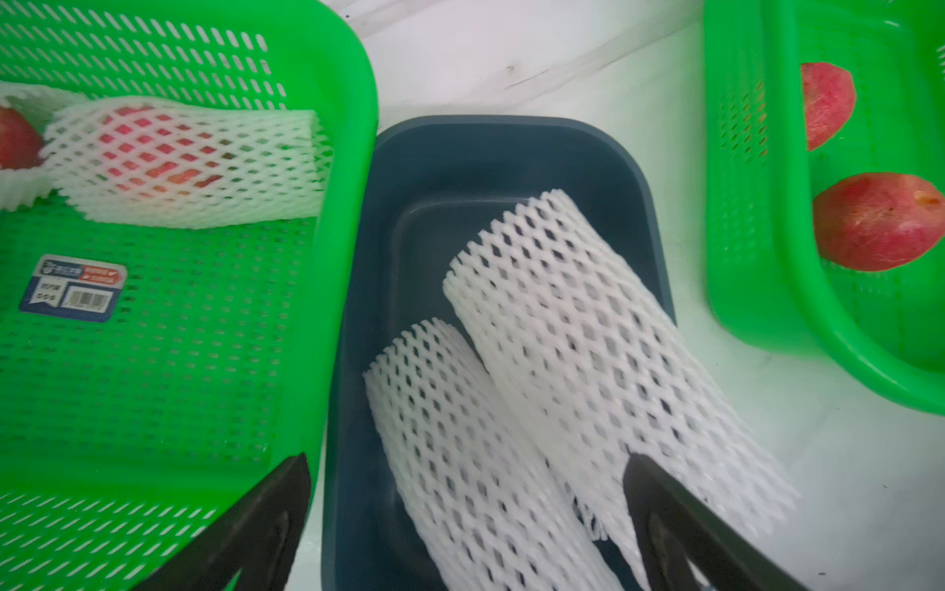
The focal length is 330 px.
How far does the TCP still need to travel forward to reach the level of the small paper label at <86, 292>?
a) 11.7 centimeters
b) 6.9 centimeters
a)
fingertips to the green perforated plastic basket at <155, 407>, forward component along the gripper's axis only?
a) 2.0 centimeters
b) 8.0 centimeters
c) 4.0 centimeters
b)
Give the horizontal offset in the image from the fingertips to the small paper label at <86, 292>.
a) 23.4 centimeters right
b) 23.4 centimeters left
b)
how much to nudge the hand left or right for the green perforated plastic basket at <155, 407>
a) 18.2 centimeters right
b) 18.2 centimeters left
b)
